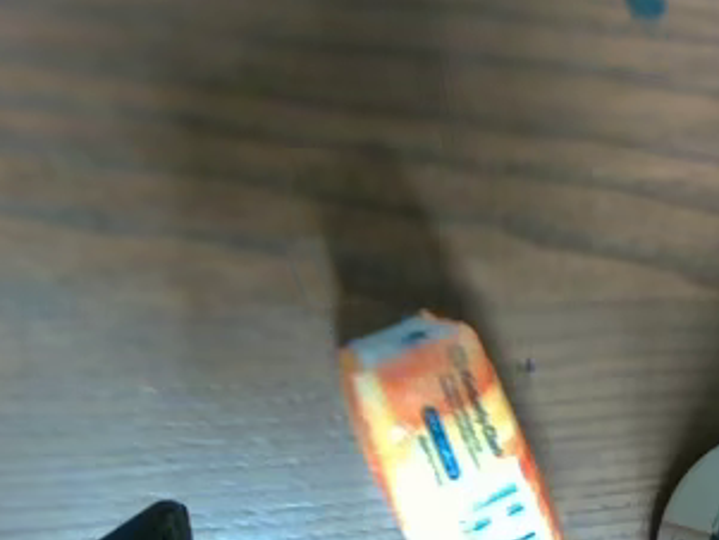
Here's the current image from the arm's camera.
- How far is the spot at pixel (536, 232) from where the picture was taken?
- I'd say 19.7 cm.
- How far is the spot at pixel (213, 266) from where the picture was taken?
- I'd say 18.8 cm.
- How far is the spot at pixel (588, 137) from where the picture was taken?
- I'd say 19.9 cm.
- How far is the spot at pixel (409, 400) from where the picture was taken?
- I'd say 13.8 cm.
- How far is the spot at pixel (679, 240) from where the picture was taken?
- I'd say 20.2 cm.
